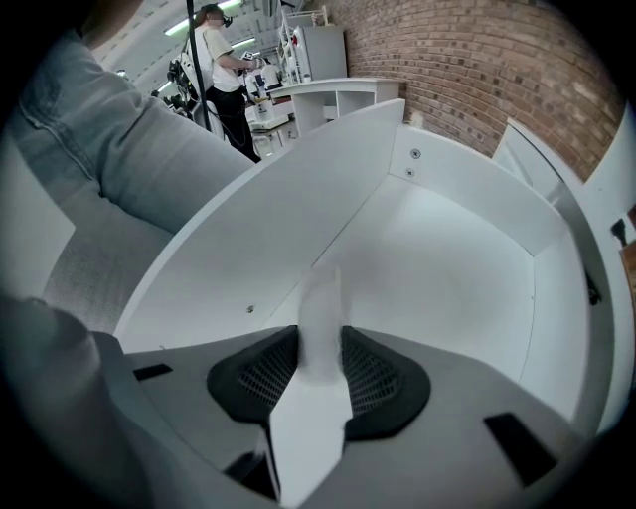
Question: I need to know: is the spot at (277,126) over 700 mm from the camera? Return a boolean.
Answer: True

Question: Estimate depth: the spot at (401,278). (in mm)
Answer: 139 mm.

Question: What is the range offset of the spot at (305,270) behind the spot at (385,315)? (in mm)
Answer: 25 mm.

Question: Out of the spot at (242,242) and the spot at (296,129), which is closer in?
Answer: The spot at (242,242).

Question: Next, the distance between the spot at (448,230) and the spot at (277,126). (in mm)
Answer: 1612 mm.

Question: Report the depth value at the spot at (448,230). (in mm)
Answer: 153 mm.

